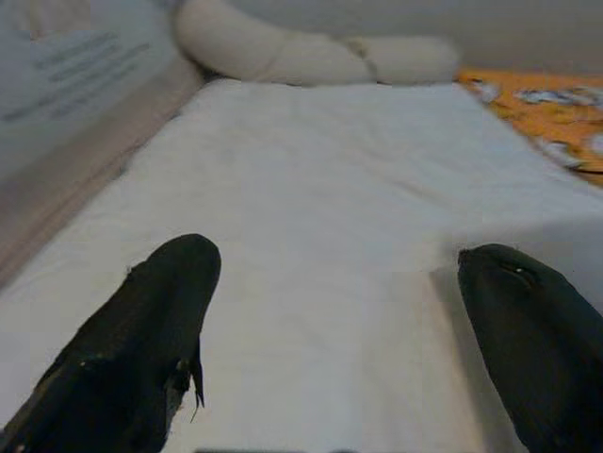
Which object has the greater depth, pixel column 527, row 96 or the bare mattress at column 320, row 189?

pixel column 527, row 96

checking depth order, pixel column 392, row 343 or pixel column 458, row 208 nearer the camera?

pixel column 392, row 343

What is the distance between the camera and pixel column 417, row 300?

~15.7 inches

